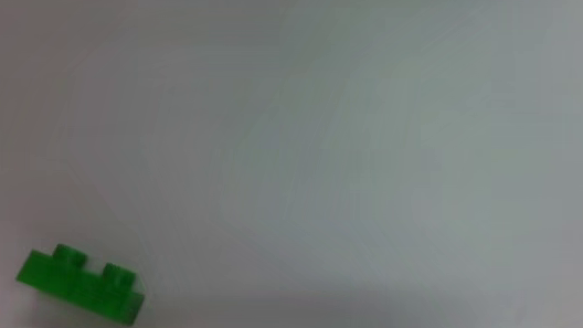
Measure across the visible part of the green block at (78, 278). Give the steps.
True size ≈ 3.4 cm
Edges: (27, 258), (141, 303)
Size in pixels = √((141 - 27)² + (303 - 258)²) = 123 px
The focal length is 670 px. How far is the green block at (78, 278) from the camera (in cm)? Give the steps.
Distance from the camera = focal length × true size / size in pixels = 670 × 3.4 / 123 = 18.5 cm
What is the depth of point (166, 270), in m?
0.204
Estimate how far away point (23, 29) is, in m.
0.230
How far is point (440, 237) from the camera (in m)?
0.209
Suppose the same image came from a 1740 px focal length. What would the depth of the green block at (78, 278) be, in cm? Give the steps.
Distance from the camera = focal length × true size / size in pixels = 1740 × 3.4 / 123 = 48.1 cm
